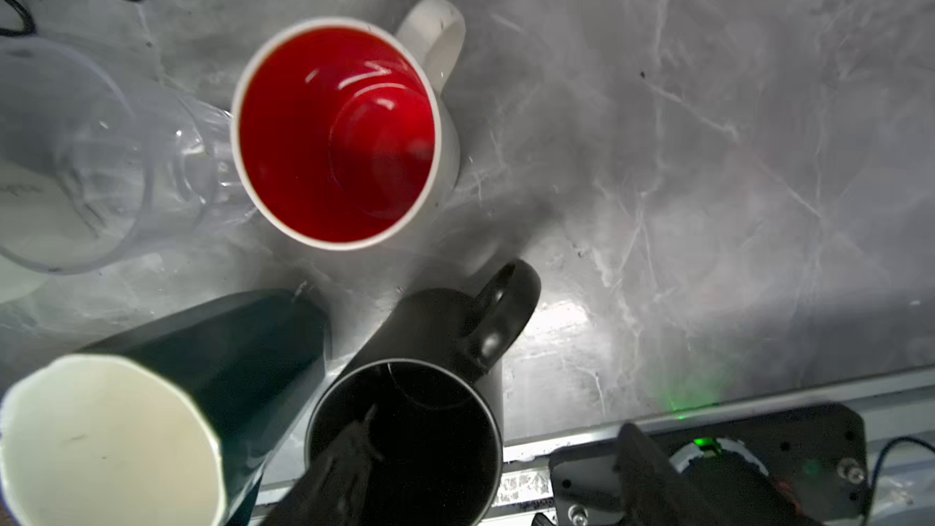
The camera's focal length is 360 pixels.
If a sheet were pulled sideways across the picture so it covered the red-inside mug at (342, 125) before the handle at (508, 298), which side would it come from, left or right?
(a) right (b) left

b

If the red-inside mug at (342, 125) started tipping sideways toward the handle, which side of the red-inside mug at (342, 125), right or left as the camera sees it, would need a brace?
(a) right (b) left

a

